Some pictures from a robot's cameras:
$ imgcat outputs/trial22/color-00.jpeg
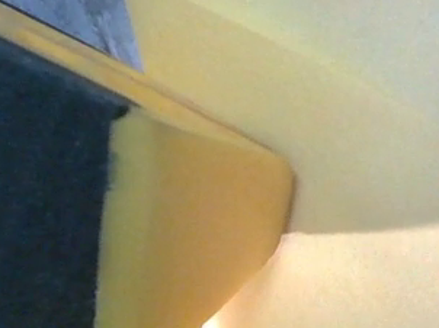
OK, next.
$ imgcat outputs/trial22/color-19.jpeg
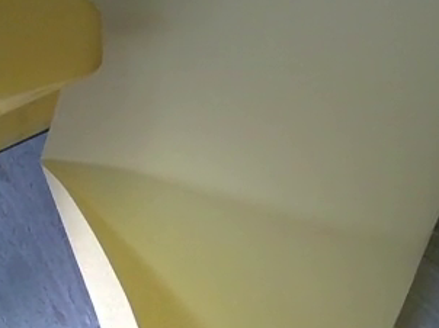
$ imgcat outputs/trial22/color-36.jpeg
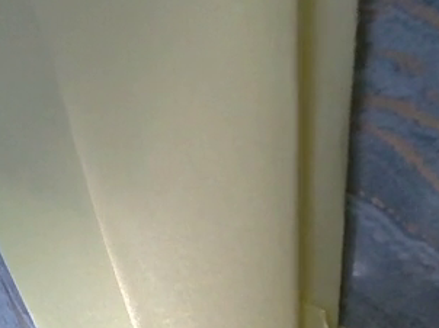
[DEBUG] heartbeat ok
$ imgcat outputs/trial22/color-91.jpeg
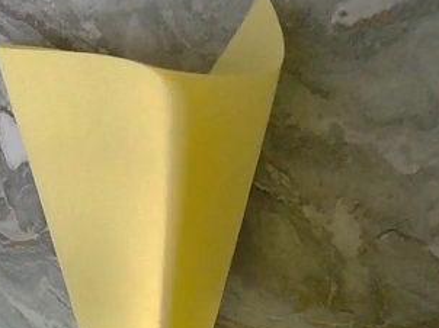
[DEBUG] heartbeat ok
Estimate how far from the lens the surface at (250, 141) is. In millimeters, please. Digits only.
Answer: 95
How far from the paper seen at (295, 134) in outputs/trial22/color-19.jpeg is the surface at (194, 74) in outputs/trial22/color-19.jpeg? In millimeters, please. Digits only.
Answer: 31
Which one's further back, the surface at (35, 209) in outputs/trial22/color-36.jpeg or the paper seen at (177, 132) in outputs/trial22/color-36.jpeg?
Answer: surface at (35, 209) in outputs/trial22/color-36.jpeg
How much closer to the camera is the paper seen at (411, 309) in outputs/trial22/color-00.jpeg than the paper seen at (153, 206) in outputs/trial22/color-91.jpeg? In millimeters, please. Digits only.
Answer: 36
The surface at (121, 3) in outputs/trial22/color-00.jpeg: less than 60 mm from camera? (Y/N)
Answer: N.
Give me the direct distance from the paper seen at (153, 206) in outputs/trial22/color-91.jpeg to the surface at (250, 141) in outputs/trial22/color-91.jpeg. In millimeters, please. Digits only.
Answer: 31
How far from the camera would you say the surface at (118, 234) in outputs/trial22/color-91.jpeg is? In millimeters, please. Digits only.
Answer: 131
